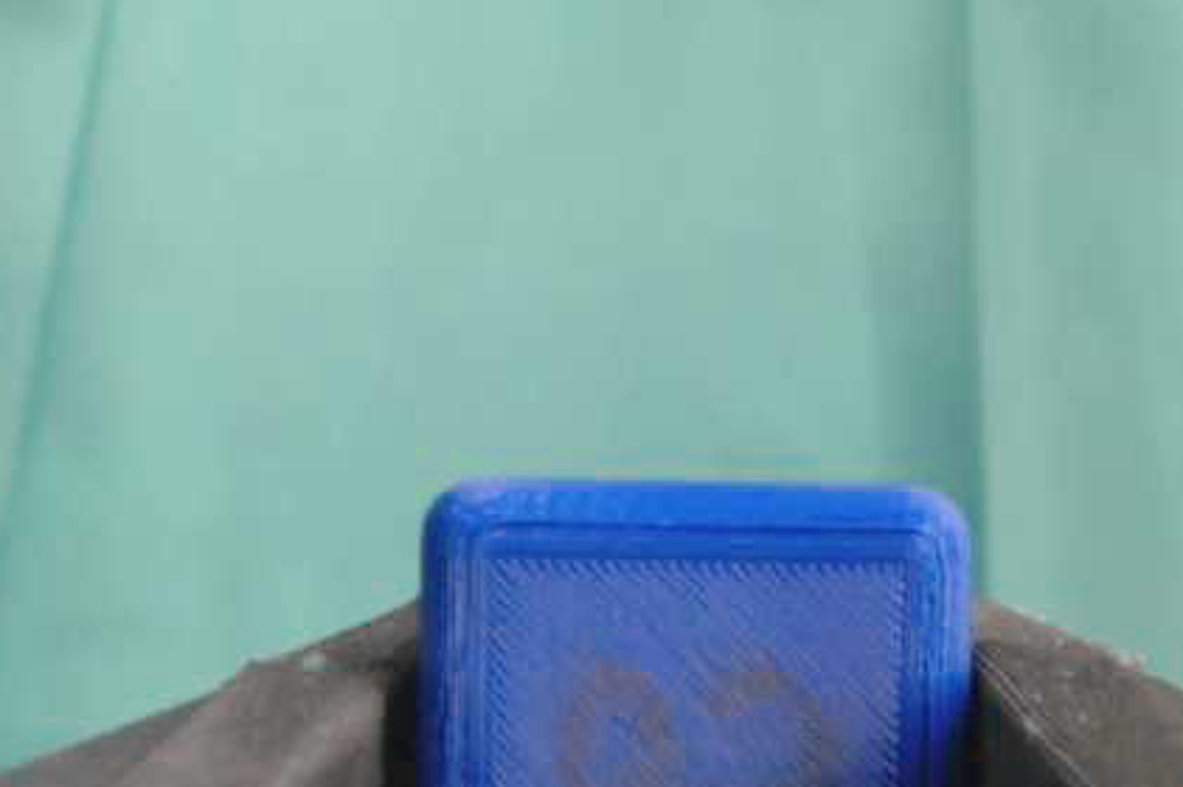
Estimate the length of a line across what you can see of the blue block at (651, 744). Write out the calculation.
Real size: about 4.1 cm
Edges: (423, 740), (956, 750)
Apparent size = sqrt((956 - 423)^2 + (750 - 740)^2) = 533 px
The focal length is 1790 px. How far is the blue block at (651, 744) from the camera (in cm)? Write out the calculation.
Depth = focal length * real size / apparent size = 1790 * 4.1 / 533 = 13.8 cm
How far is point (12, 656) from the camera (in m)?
0.419
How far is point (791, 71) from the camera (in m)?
0.489
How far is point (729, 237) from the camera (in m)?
0.471
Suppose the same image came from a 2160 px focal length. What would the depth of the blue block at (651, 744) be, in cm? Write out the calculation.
Depth = focal length * real size / apparent size = 2160 * 4.1 / 533 = 16.6 cm
